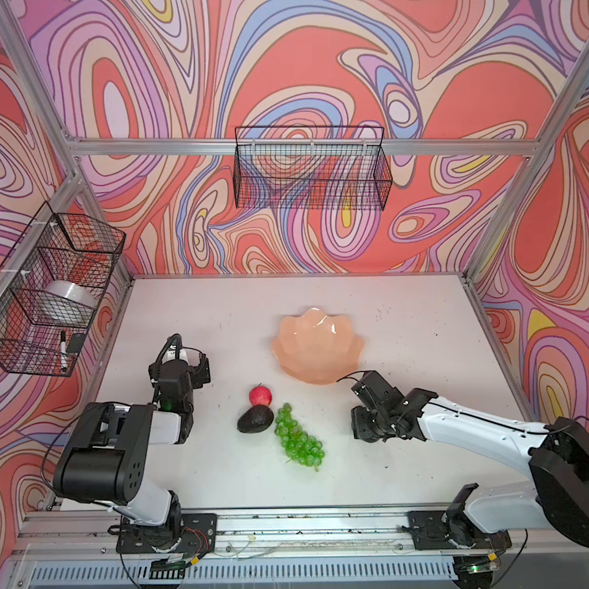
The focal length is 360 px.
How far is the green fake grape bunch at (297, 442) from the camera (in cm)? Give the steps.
True span ≈ 14.3 cm
Endpoints: (275, 420), (319, 464)
Span in pixels = √((319 − 275)² + (464 − 420)²) = 62 px
Depth = focal length × true span / span in pixels = 360 × 14.3 / 62 = 83.0 cm
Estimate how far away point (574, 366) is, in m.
0.836
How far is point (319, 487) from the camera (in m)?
0.821
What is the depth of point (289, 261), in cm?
124.5
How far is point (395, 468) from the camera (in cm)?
83.4
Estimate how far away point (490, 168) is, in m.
0.997
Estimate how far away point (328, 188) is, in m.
1.045
